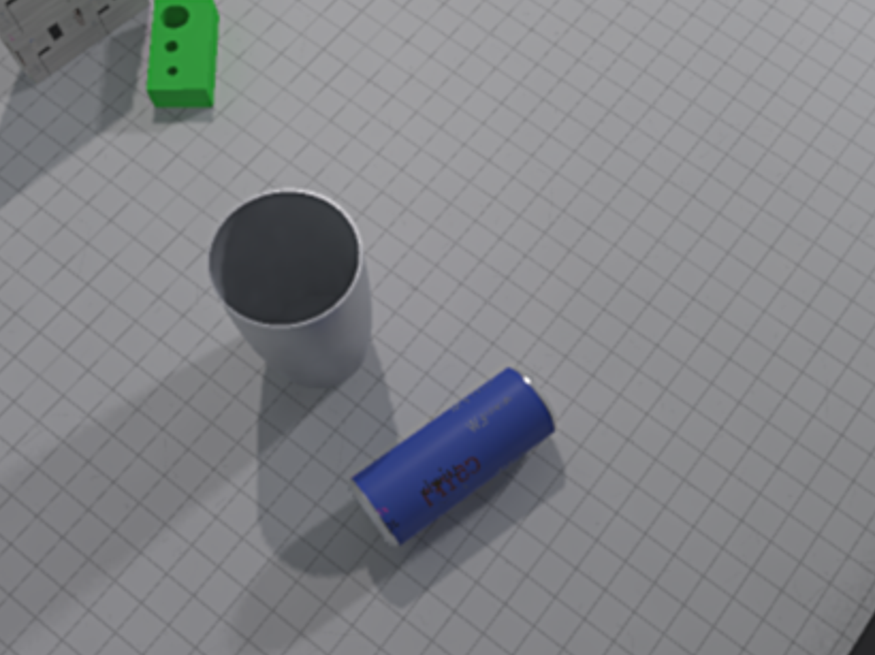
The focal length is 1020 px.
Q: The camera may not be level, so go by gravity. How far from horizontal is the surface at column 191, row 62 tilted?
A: 0 deg
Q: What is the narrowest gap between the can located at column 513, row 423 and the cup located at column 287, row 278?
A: 61 millimetres
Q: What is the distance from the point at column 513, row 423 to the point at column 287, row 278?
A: 187 millimetres
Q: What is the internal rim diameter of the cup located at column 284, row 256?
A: 86 millimetres
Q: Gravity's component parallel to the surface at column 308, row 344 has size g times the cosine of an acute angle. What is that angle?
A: 1 deg
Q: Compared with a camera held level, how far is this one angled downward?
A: 67 deg
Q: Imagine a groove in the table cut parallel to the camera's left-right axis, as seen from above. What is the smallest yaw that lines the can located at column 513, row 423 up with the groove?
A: 36 deg
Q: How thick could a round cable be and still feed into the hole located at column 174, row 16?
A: 22 millimetres
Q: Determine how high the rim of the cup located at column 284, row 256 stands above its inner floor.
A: 126 millimetres
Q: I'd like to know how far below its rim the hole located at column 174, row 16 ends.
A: 21 millimetres
